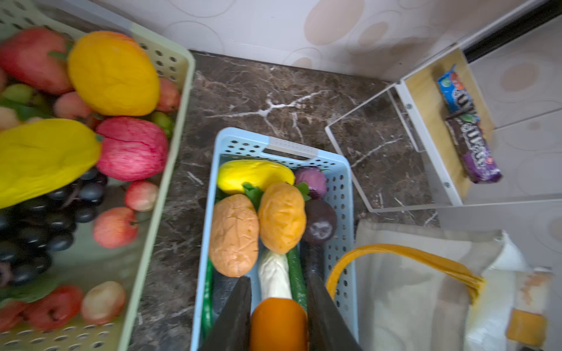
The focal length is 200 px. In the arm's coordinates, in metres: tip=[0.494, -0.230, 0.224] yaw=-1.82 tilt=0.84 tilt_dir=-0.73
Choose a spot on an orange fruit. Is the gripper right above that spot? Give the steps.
Orange fruit: at (277, 323)
Going straight down, the gripper lands at: (276, 289)
Error right in the picture ≈ -0.008 m
Error up in the picture ≈ -0.006 m
Picture right, in the arm's axes = (cos(yaw), sin(yaw)) = (cos(-1.82), sin(-1.82)) = (-0.247, -0.969)
Picture up, in the arm's axes = (-sin(yaw), cos(yaw)) = (0.969, -0.247)
Move = error right × picture right + error up × picture up = -0.008 × (-0.247, -0.969) + (-0.006) × (0.969, -0.247) = (-0.004, 0.009) m
New position = tip + move = (0.494, -0.230) + (-0.004, 0.009) = (0.490, -0.221) m
Length of the move = √((-0.004)² + 0.009²) = 0.010 m
Lined up (within 0.02 m)? 0.010 < 0.02, so yes
